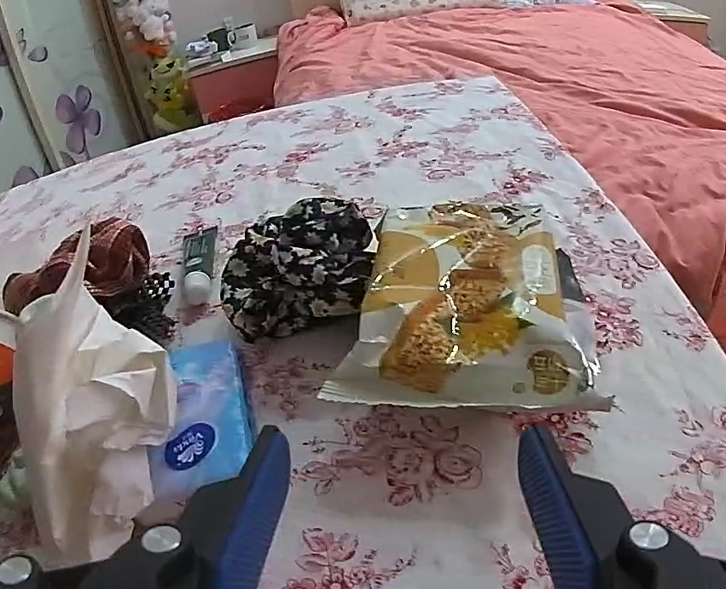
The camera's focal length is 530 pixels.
How far is point (476, 563) from me, looking through this camera?
150 millimetres

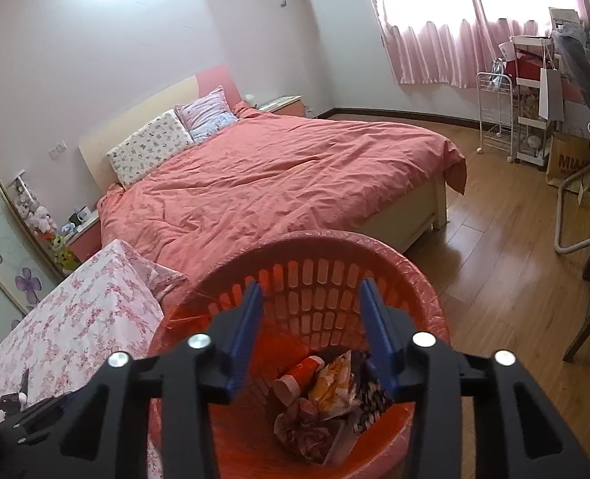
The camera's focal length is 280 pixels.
How far is point (297, 106) from me, looking through this camera?
2338 millimetres

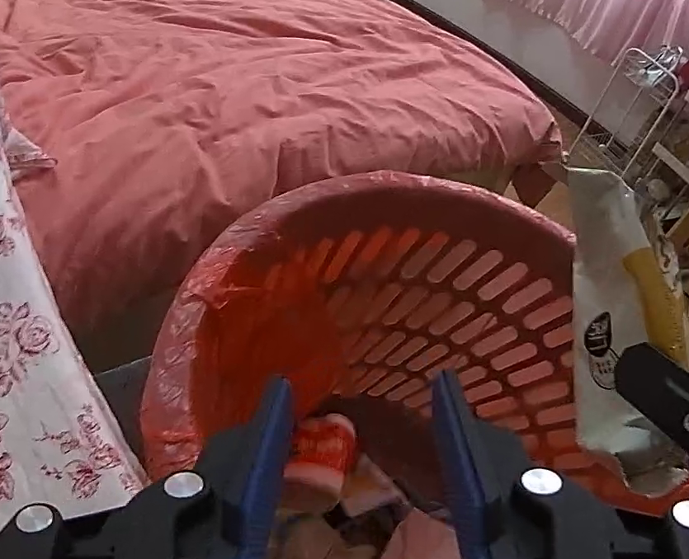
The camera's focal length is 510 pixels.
How far is point (327, 514) from me, looking through this camera?
359 millimetres

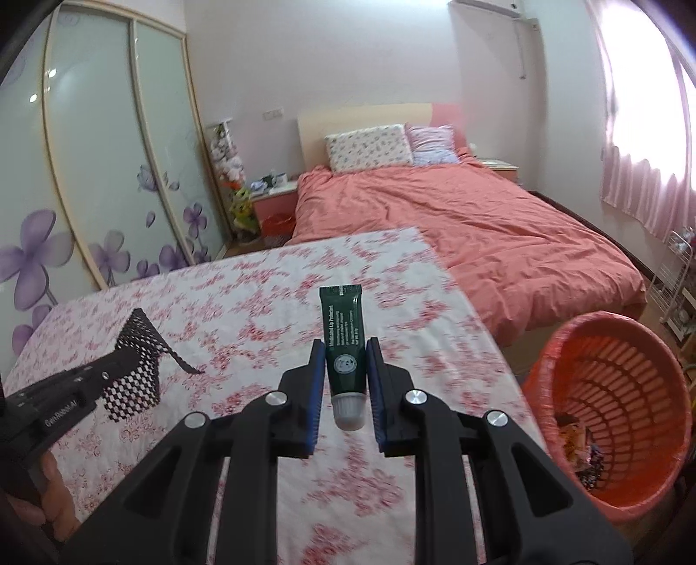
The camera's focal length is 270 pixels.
How far is point (557, 190) from me, looking through this camera?
2086 millimetres

